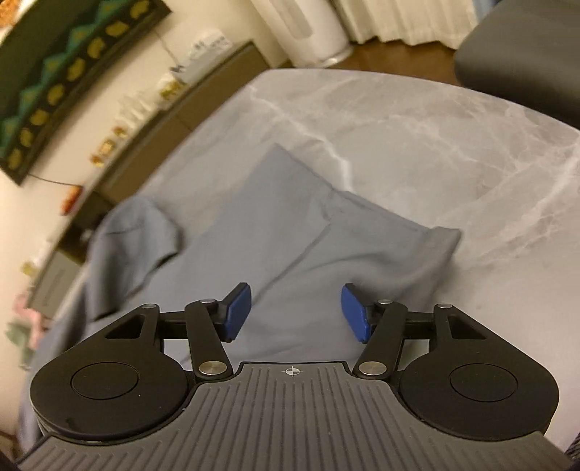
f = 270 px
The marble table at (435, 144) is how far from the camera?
209 millimeters.
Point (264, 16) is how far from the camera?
1329 millimeters.
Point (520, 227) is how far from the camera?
144 millimeters.
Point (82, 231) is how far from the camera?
1390 millimeters.
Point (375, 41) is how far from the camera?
1498 millimeters.
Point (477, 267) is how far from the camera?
150 millimeters.
